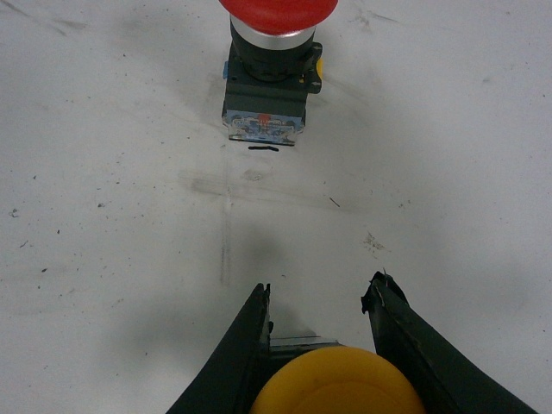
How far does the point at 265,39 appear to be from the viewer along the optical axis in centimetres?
10.7

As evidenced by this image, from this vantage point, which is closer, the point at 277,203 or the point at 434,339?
the point at 434,339

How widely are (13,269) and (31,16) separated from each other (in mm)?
132

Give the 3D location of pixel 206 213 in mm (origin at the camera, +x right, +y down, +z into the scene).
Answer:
(-31, 1, 152)

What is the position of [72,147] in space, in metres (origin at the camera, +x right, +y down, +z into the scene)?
(-0.094, -0.029, 0.156)

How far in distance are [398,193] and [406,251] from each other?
0.028 m

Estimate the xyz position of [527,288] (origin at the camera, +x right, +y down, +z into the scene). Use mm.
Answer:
(114, 35, 155)

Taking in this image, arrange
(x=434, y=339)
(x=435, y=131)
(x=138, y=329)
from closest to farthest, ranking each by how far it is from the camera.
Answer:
(x=434, y=339)
(x=138, y=329)
(x=435, y=131)

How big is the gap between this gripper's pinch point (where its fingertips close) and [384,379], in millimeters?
38

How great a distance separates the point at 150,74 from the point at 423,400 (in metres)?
0.175

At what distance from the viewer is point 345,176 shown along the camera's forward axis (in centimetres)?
16.4

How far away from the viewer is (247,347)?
73 mm

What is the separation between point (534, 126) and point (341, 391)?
194mm

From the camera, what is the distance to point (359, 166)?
167mm

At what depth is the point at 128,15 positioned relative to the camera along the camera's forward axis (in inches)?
7.17

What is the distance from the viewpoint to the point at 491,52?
199mm

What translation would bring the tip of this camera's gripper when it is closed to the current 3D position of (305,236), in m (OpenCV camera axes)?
(0.005, -0.011, 0.053)

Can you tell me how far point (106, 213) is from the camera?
148 millimetres

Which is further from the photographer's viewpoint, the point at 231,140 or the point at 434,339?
the point at 231,140

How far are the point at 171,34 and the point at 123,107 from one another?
0.050 metres

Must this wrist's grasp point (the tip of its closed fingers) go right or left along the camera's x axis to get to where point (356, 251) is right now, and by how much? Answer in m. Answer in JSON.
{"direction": "right", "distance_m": 0.028}

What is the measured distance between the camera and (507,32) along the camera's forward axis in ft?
0.675

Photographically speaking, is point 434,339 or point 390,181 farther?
point 390,181

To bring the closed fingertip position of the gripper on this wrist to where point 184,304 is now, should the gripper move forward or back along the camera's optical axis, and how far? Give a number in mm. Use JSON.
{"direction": "forward", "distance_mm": 38}

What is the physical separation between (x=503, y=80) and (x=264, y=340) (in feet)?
0.658

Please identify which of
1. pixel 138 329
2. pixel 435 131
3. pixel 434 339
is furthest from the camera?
pixel 435 131

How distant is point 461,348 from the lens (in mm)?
144
